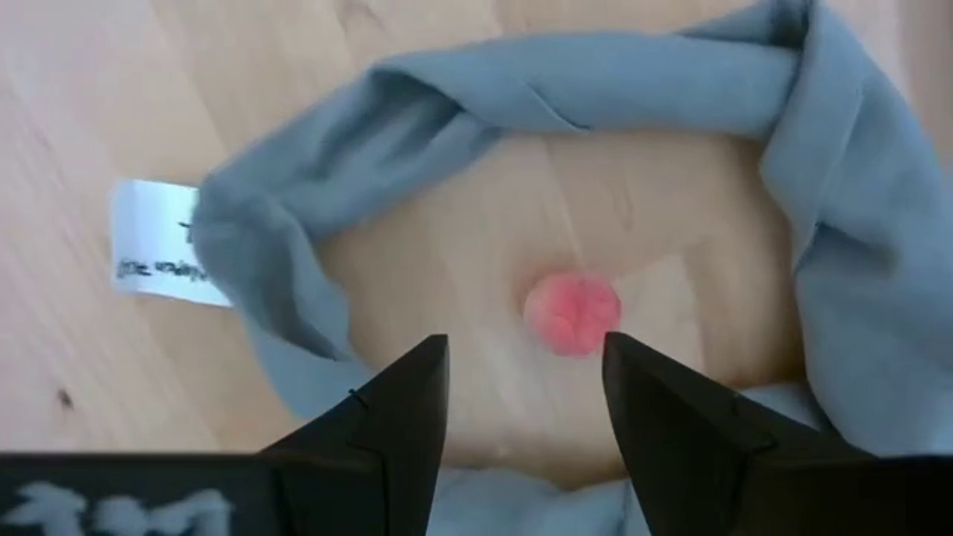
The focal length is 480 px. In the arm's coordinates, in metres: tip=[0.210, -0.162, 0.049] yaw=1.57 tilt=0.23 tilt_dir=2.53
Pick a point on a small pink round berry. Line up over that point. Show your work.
Small pink round berry: at (572, 311)
Spot straight below the gripper: (483, 294)
Error right in the image ≈ 0.028 m
Error up in the image ≈ -0.004 m
Image right, in the arm's axes = (cos(yaw), sin(yaw)) = (cos(1.57), sin(1.57)) = (0.001, 1.000)
Image up, in the arm's axes = (-sin(yaw), cos(yaw)) = (-1.000, 0.001)
Move = error right · image right + error up · image up = 0.028 · (0.001, 1.000) + (-0.004) · (-1.000, 0.001) = (0.004, 0.028) m
Goal = tip + move = (0.210, -0.162) + (0.004, 0.028) = (0.214, -0.134) m
Length of the move = √(0.004² + 0.028²) = 0.028 m
Already lined up (within 0.02 m)? 0.028 ≥ 0.02, so no
